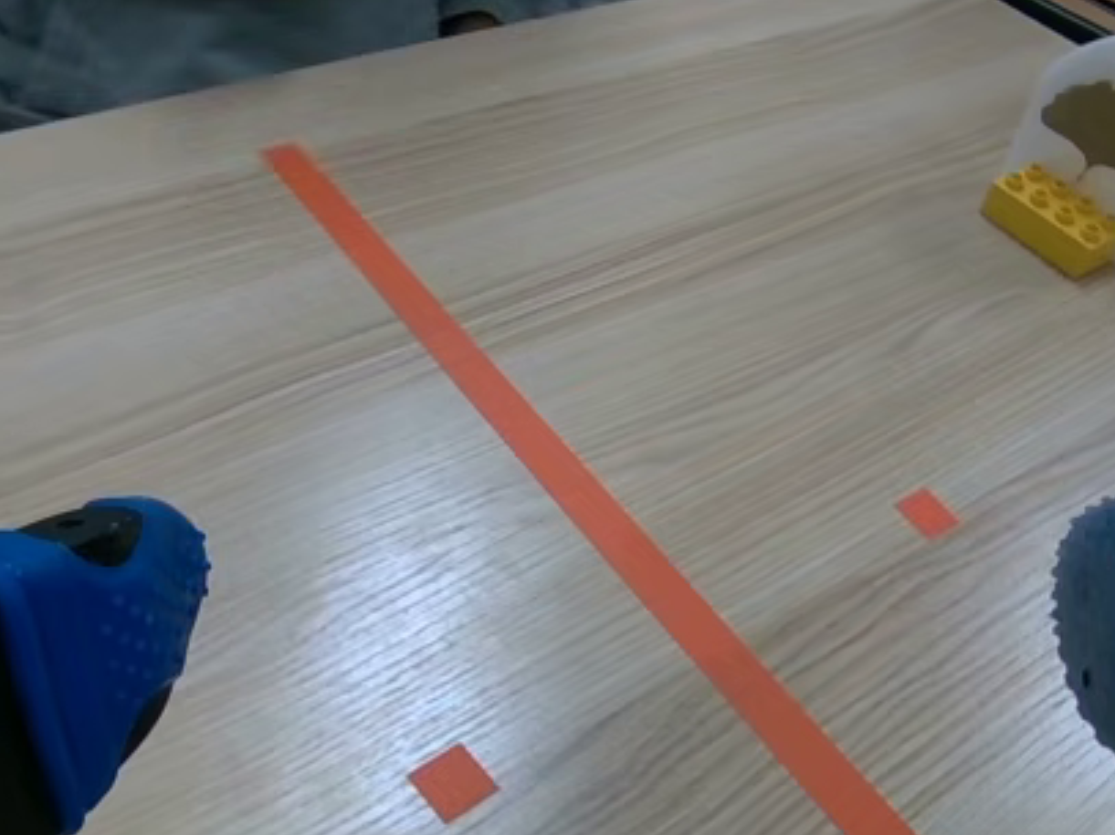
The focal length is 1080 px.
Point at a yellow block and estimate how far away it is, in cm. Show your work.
Position in the image: (1056, 223)
Edge pixels: (1032, 253), (1076, 190)
Size in the image = √((1076 - 1032)² + (253 - 190)²) = 77 px
Real size ≈ 3.8 cm
Depth = focal length × real size / size in the image = 1080 × 3.8 / 77 = 53.3 cm
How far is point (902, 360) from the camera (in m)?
0.467
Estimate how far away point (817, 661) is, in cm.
36.4
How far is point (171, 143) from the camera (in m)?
0.498
